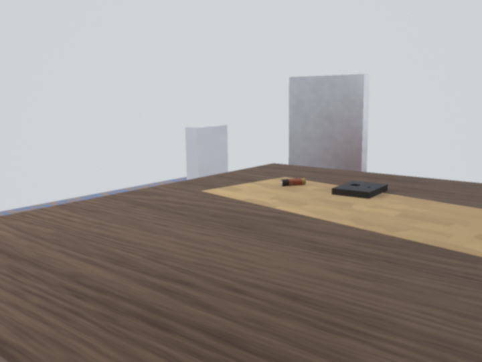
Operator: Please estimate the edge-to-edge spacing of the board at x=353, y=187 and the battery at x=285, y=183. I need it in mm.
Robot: approximately 84 millimeters
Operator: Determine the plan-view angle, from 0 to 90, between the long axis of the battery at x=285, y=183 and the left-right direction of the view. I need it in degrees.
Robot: approximately 14°
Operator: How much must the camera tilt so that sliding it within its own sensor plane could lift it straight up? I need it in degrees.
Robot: approximately 10°
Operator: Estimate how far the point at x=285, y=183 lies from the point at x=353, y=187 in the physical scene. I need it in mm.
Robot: approximately 142 millimeters
